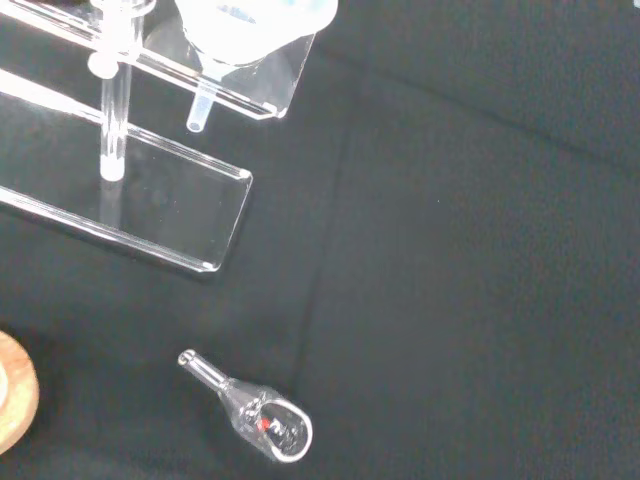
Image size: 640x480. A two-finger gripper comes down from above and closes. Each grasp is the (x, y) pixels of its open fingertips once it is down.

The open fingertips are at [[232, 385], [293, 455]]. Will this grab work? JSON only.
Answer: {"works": false, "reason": "too_narrow"}

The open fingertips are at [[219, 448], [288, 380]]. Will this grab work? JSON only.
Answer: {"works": true}

